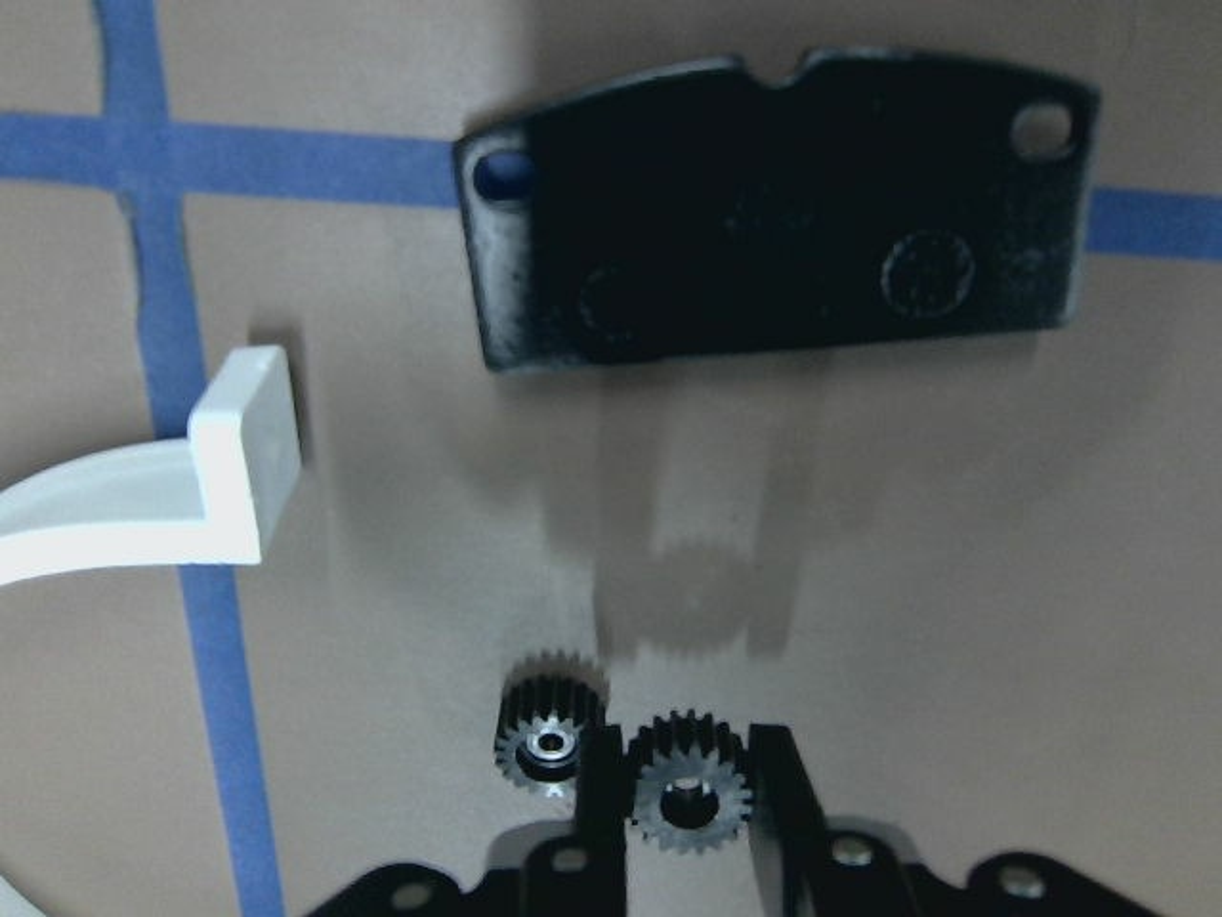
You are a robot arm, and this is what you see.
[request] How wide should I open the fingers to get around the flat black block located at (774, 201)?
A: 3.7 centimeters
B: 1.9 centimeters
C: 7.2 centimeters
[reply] A: 3.7 centimeters
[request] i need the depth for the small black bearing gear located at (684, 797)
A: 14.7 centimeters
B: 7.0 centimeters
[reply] A: 14.7 centimeters
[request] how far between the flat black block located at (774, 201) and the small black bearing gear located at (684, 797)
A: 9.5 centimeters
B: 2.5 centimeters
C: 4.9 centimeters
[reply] A: 9.5 centimeters
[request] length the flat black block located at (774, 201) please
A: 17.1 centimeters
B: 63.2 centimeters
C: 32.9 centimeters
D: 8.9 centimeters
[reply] D: 8.9 centimeters
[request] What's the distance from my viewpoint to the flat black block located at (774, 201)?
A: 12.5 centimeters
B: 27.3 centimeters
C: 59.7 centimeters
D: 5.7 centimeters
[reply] A: 12.5 centimeters
